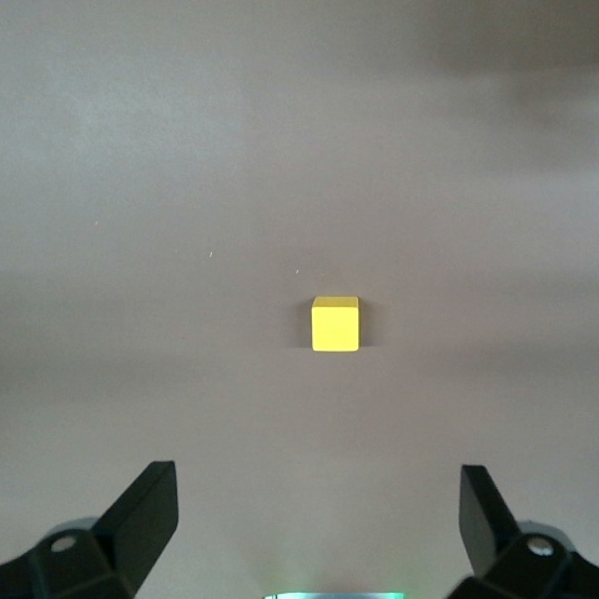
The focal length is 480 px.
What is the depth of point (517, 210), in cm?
52.9
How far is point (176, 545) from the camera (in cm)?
64.4
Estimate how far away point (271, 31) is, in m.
0.487
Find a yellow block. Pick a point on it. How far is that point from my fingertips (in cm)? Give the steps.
Where the fingertips would meet: at (323, 477), depth ~ 16.4 cm
Yellow block: at (336, 323), depth ~ 51.2 cm
Forward = object depth - fingertip depth = 51.2 - 16.4 = 34.8 cm
Right of the fingertips ~ -0.9 cm
Down from the fingertips ~ -3.6 cm
Straight-line distance = sqrt(forward**2 + right**2 + down**2) = sqrt(34.8**2 + (-0.9)**2 + (-3.6)**2) = 35.0 cm
